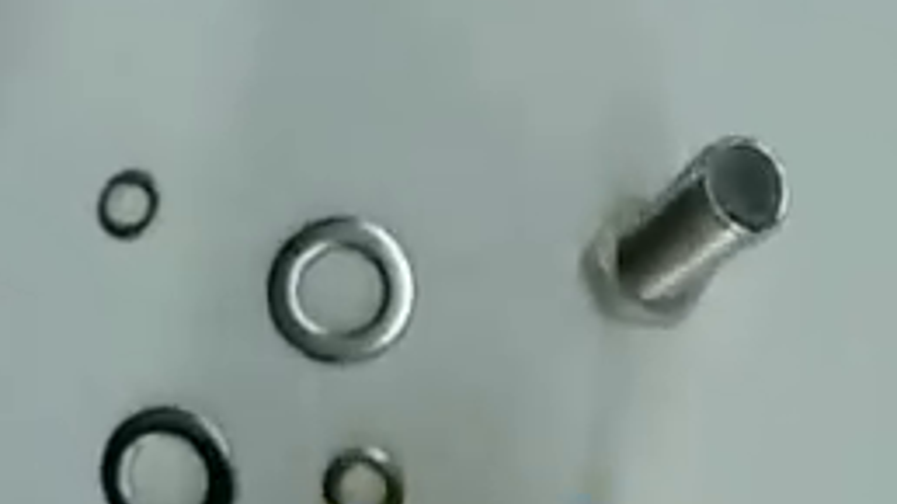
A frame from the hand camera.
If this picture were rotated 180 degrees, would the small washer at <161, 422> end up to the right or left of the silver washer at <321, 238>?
Right

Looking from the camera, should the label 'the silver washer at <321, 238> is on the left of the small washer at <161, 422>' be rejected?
Yes

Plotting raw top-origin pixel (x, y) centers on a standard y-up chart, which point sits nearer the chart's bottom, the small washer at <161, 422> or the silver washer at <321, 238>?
The silver washer

